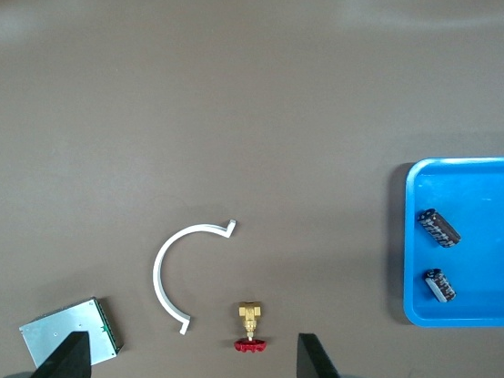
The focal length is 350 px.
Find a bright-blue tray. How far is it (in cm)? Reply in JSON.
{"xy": [468, 313], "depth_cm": 56.1}
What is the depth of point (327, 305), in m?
0.58
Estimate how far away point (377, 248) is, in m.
0.57
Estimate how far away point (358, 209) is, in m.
0.57
